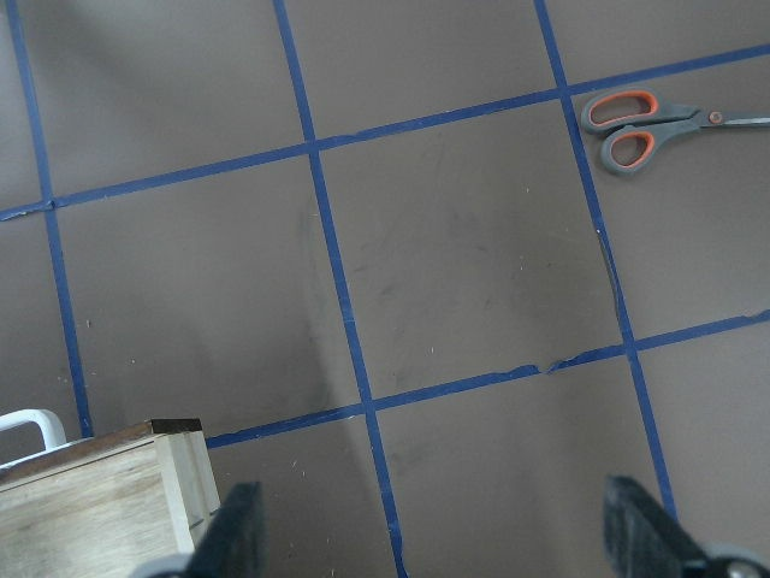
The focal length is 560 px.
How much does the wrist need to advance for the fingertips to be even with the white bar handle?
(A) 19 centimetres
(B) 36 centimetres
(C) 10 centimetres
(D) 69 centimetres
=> A
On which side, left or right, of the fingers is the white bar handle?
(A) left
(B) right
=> A
